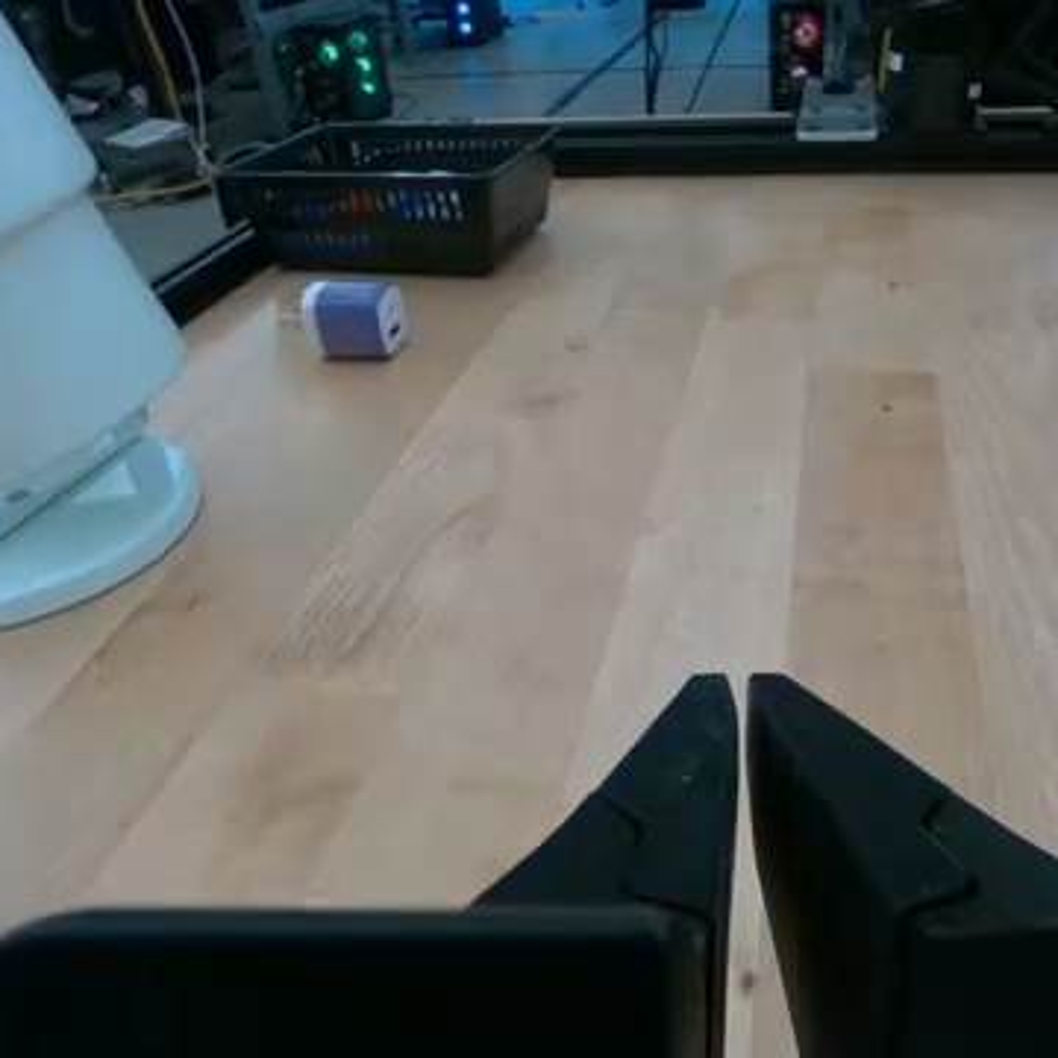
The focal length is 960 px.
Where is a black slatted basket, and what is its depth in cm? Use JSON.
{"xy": [362, 195], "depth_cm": 46.5}
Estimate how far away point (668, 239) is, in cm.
50.4
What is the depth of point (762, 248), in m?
0.487
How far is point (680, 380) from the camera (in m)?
0.370
